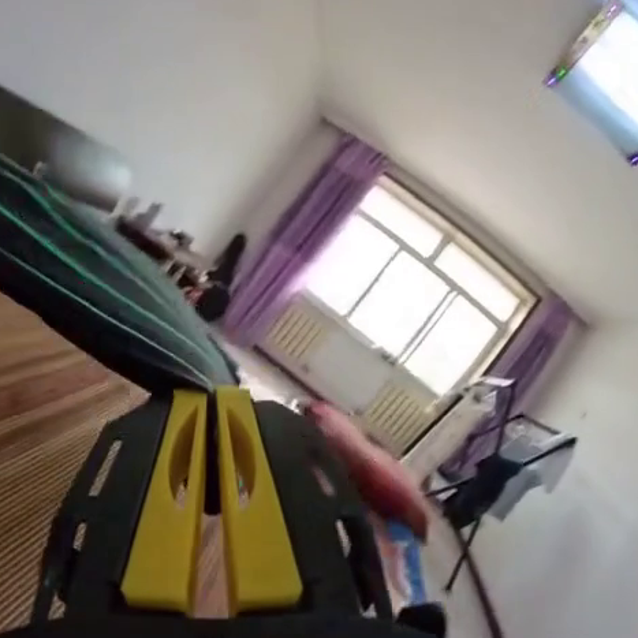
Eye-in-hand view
Q1. distance camera pixel (461, 353)
a) 8.6 ft
b) 16.1 ft
c) 4.6 ft
A1. b

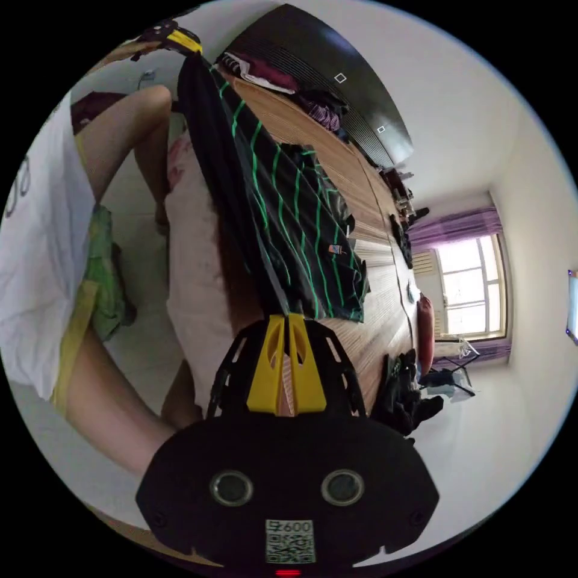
Q2. distance camera pixel (365, 387)
a) 1.1 ft
b) 1.6 ft
c) 0.7 ft
A2. b

